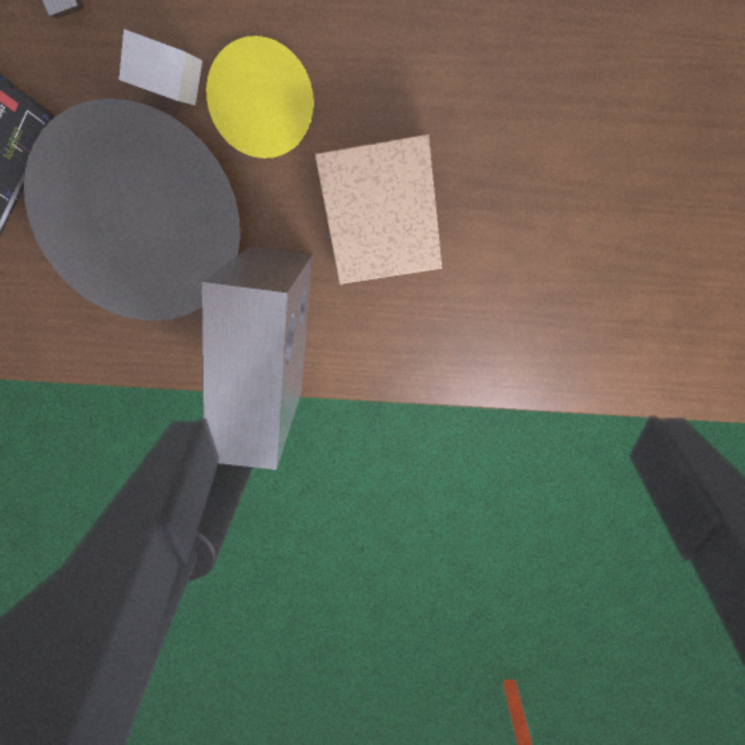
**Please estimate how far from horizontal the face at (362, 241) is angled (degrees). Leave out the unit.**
0

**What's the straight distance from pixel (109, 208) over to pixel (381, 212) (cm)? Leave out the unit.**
25

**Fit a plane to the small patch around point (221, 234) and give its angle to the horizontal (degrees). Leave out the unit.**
26

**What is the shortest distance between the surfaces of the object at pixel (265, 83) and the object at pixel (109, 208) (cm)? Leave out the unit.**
2

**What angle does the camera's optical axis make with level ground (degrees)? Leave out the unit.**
66

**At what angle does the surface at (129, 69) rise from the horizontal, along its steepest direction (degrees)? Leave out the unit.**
0

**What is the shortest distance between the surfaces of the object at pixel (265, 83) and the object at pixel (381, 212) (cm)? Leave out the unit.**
2

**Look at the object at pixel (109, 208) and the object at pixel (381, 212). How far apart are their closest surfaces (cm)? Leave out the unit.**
8

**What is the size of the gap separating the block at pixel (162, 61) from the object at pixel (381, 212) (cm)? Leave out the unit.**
11

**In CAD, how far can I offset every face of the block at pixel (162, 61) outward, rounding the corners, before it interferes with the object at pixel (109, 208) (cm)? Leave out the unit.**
1

